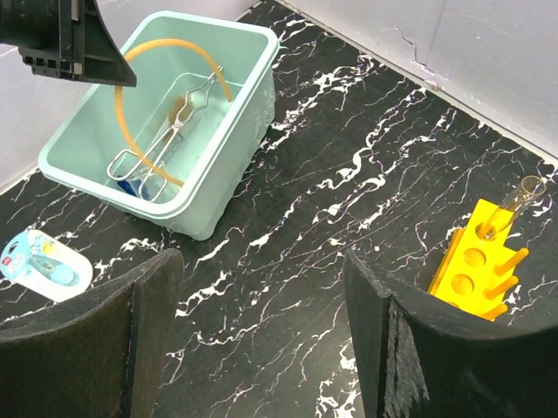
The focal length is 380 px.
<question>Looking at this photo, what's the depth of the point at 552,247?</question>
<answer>45.8 centimeters</answer>
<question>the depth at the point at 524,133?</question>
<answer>52.9 centimeters</answer>
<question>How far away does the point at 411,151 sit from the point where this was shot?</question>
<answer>54.8 centimeters</answer>
